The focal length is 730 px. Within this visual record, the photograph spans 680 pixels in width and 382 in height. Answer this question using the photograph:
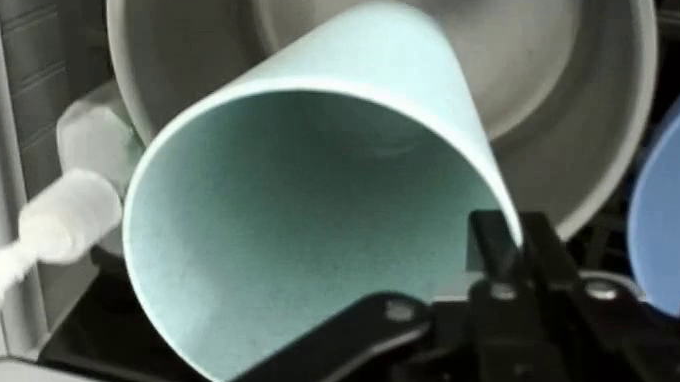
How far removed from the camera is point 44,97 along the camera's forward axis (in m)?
0.527

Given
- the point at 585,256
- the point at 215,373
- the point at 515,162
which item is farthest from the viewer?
the point at 585,256

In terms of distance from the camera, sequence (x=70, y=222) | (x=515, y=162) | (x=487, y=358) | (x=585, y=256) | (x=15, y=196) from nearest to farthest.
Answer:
(x=487, y=358)
(x=70, y=222)
(x=515, y=162)
(x=585, y=256)
(x=15, y=196)

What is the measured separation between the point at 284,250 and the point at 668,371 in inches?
5.50

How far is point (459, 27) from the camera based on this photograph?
33.3cm

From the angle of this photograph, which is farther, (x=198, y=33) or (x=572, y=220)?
(x=198, y=33)

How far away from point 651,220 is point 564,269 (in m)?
0.188

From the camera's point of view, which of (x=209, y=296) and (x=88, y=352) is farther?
(x=88, y=352)

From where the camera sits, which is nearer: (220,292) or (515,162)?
(220,292)

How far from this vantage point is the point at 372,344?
111 mm

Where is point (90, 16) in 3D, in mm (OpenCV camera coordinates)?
(-126, -89, 378)

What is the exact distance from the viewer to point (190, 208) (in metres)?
0.191

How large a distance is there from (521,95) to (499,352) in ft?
0.825

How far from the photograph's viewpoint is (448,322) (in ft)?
0.414

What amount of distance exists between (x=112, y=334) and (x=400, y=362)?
0.450m

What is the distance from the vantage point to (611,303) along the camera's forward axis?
0.122 meters

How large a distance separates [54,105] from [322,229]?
0.369 m

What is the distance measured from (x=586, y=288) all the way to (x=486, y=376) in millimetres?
39

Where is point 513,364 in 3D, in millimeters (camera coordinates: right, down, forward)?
(24, 23, 99)

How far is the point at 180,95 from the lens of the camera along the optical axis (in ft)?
0.985

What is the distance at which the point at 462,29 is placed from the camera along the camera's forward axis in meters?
0.333

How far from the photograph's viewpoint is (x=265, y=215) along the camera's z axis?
0.739 ft

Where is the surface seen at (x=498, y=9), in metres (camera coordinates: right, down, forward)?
(0.071, -0.081, 0.324)
